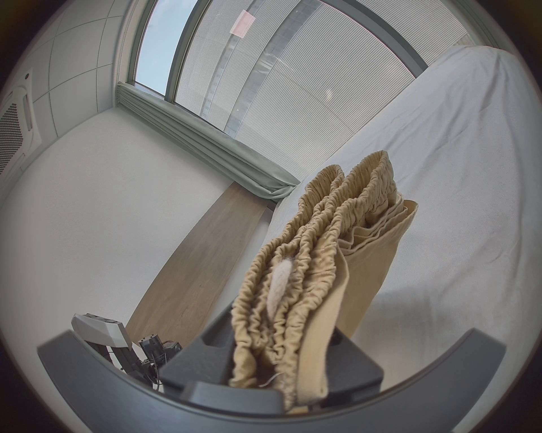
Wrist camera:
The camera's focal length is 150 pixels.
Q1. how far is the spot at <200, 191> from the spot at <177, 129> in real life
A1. 662 millimetres.

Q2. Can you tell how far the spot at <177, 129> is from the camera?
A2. 1097 millimetres.

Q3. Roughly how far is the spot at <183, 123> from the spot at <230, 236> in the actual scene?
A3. 1108 millimetres.

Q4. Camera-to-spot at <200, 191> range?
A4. 1167 millimetres.

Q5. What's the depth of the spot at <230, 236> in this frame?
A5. 1061 millimetres.

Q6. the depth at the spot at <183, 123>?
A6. 1064 millimetres.

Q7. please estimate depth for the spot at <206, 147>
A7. 1158 millimetres.

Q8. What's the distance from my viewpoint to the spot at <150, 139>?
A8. 1142 millimetres.

